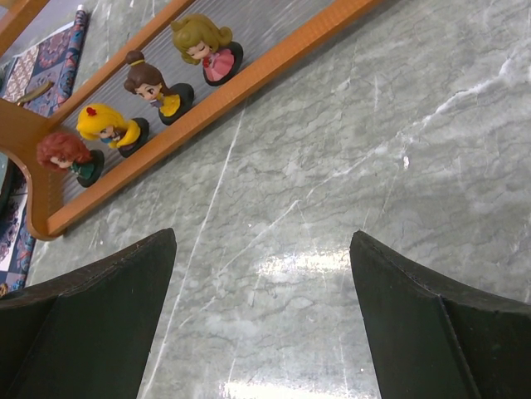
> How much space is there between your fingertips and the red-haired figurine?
28.7 centimetres.
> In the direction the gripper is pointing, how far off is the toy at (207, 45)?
19.2 centimetres.
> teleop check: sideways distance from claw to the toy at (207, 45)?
Left 5.0 centimetres.
